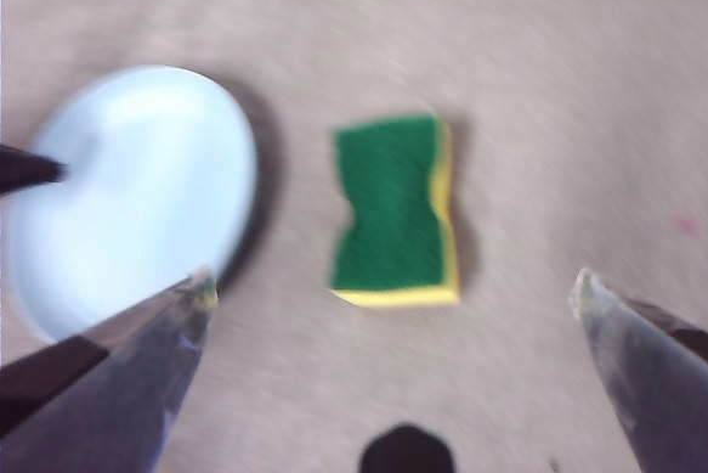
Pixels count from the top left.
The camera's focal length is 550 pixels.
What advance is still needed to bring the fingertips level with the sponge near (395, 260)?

5.3 in.

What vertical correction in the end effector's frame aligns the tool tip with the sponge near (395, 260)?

Down 2.8 in.

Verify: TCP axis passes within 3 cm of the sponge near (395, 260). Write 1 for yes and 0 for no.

0

